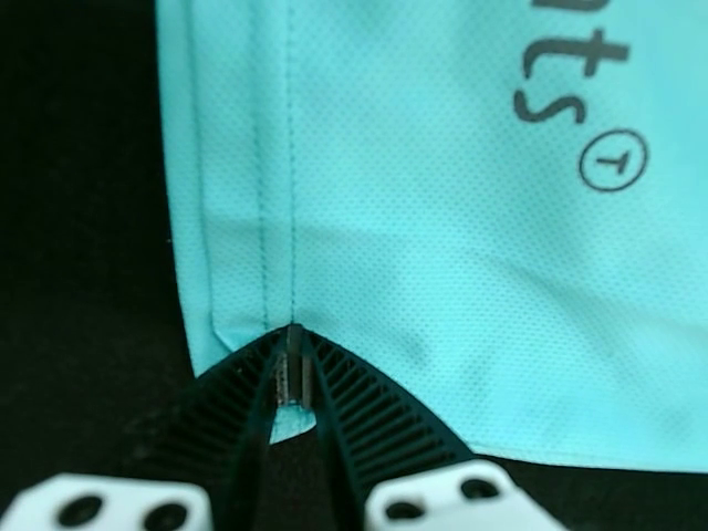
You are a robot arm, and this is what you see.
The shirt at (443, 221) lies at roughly 0.13 m from the camera.
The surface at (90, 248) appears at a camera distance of 0.14 m.
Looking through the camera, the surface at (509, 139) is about 0.13 m away.
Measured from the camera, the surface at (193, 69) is 0.12 m away.
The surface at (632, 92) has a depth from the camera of 0.13 m.
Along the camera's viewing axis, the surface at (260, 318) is 0.14 m out.
